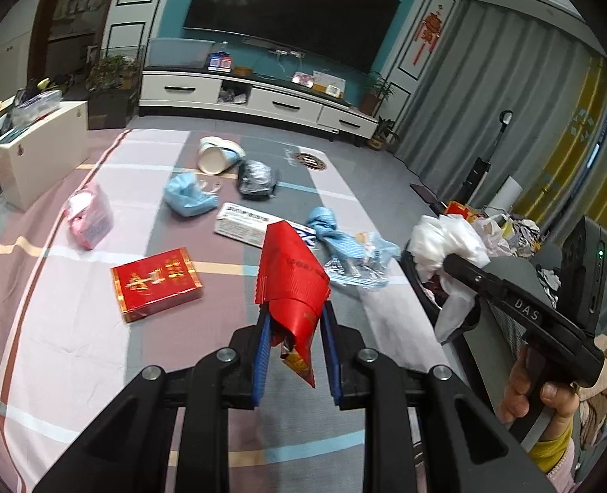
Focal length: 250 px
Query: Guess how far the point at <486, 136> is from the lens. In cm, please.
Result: around 155.9 cm
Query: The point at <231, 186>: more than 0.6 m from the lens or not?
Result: no
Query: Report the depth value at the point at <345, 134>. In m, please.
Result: around 2.144 m
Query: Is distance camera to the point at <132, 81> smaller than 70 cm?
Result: no
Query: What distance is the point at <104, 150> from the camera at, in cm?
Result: around 34.2 cm
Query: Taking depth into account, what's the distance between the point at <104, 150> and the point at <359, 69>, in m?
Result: around 2.228 m
